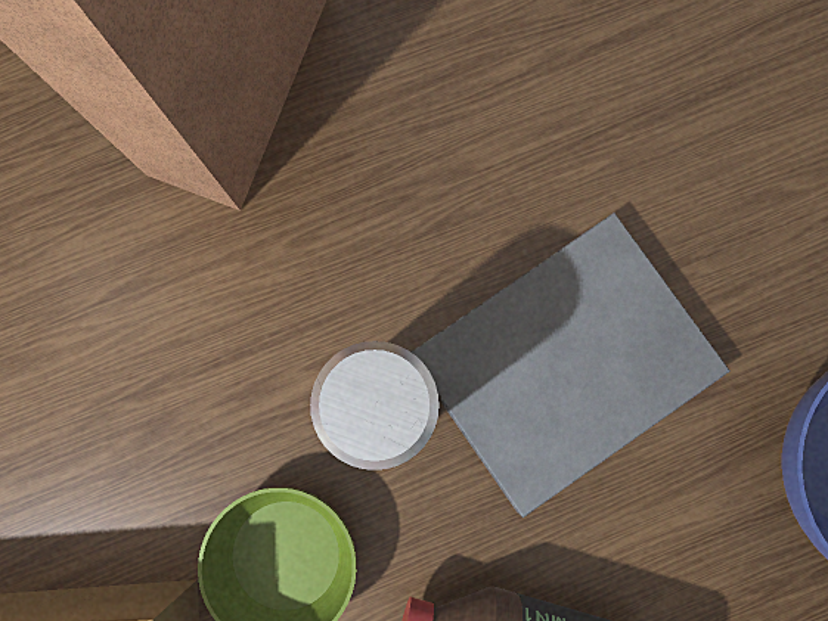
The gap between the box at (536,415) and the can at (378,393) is 0.4 cm.
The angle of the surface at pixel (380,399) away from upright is 90°.
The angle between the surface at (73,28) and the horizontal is 90°.
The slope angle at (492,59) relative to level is 0°.
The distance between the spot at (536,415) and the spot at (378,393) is 14.4 cm.
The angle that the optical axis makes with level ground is 82°.
